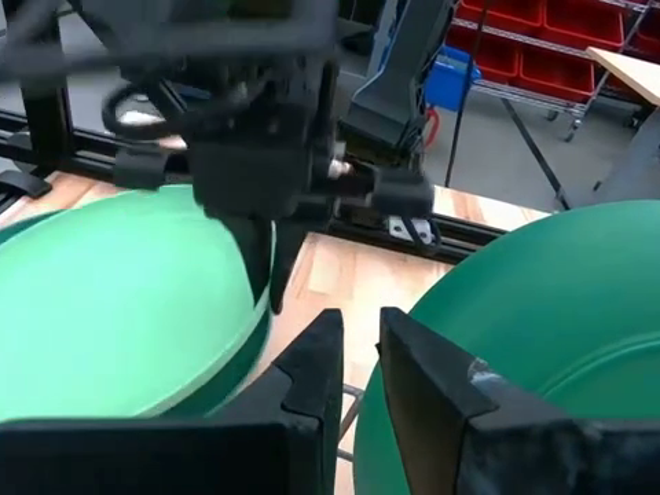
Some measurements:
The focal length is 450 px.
[request] How far does the camera sit from the spot at 62,140?
[reply] Depth: 484 mm.
[request] The spot at 312,376 vs the spot at 387,54: is the first one nearer the camera? Reply YES or NO.
[reply] YES.
[request] I'm trying to figure out if the spot at 582,204 or the spot at 182,154 is closer to the camera. Which?
[reply] The spot at 182,154 sits closer.
[request] Say how much deeper the spot at 532,37 sits than the spot at 321,194.
[reply] Just about 2673 mm.
[request] Length of the straight line joining the spot at 182,154 and the spot at 532,37?
[reply] About 3290 mm.
[request] How far do you reckon the spot at 312,376 is from the spot at 387,54?
[reply] I'd say 409 mm.
